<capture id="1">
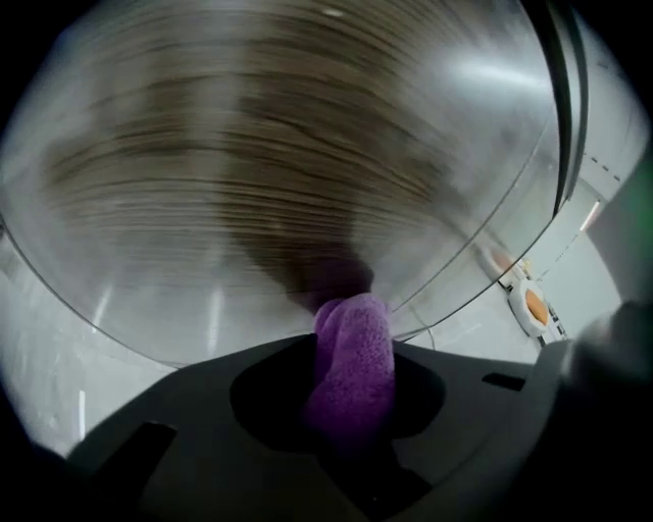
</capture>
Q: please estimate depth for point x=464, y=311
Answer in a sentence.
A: Its depth is about 90.7 cm.
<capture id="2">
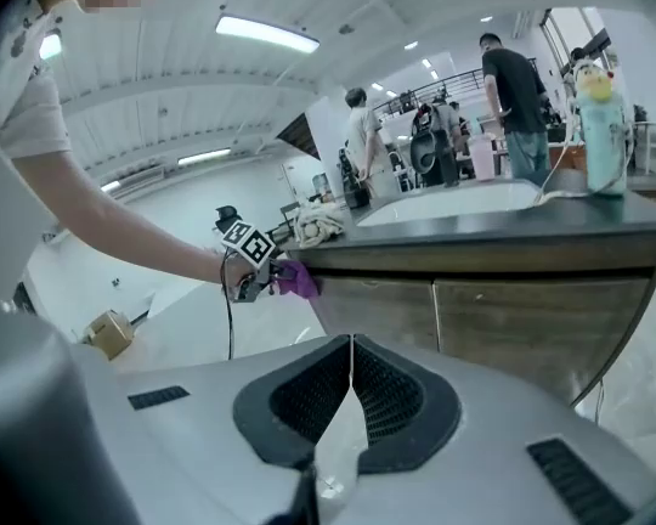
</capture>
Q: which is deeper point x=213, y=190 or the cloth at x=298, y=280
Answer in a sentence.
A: Point x=213, y=190 is further away.
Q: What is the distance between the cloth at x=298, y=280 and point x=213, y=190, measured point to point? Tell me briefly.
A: Just about 509.3 cm.
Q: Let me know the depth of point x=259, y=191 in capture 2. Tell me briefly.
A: Approximately 498.7 cm.
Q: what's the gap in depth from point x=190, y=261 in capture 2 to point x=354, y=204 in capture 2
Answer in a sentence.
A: I'd say 36.3 cm.
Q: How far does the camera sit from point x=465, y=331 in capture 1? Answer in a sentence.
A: Its depth is about 76.0 cm.
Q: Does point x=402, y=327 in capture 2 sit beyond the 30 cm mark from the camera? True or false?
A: True
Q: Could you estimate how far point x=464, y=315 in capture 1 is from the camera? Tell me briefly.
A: Depth: 87.1 cm.
